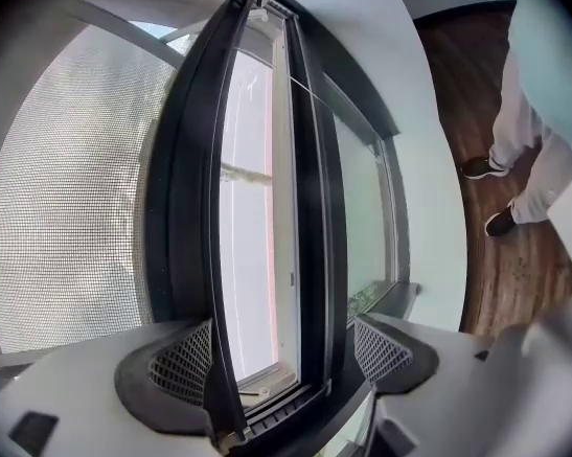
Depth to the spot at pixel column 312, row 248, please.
7.2 in

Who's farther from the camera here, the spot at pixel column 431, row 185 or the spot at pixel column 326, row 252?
The spot at pixel column 431, row 185

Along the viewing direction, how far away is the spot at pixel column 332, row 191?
8.2 in

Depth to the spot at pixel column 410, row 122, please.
27.8 in

